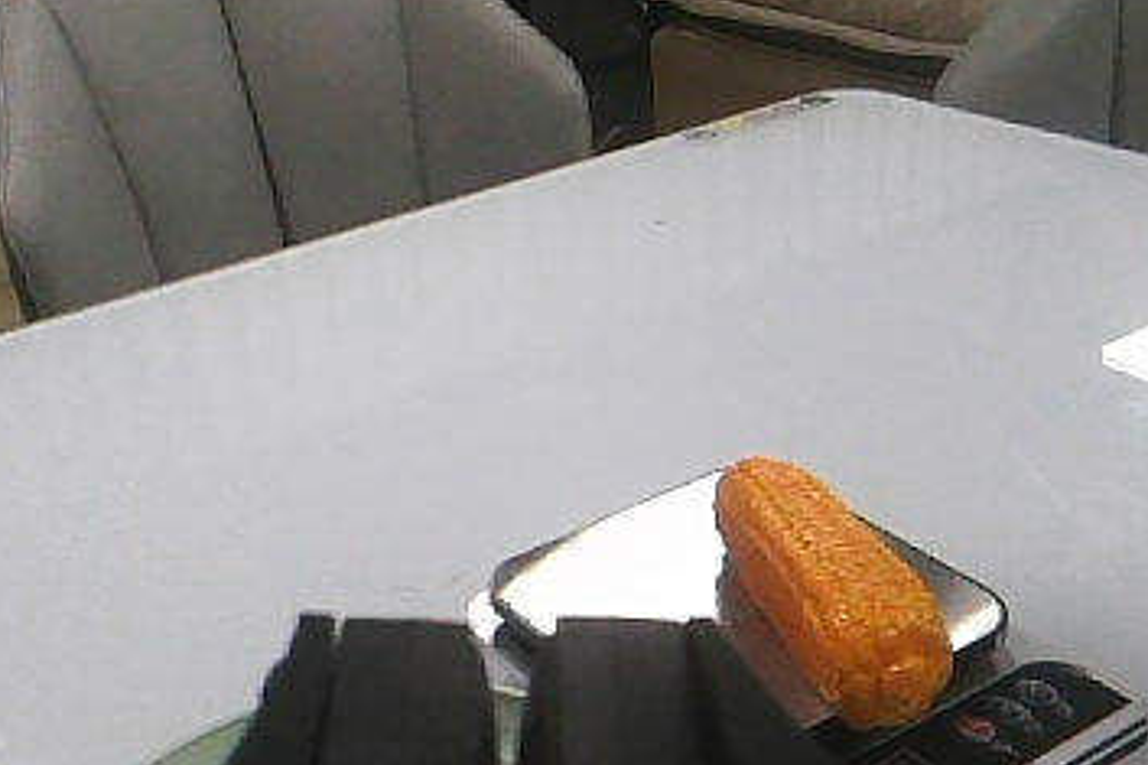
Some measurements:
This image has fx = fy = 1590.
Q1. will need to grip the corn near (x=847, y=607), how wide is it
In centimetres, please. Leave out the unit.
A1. 4.4

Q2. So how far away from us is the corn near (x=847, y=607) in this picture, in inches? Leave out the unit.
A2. 18.9

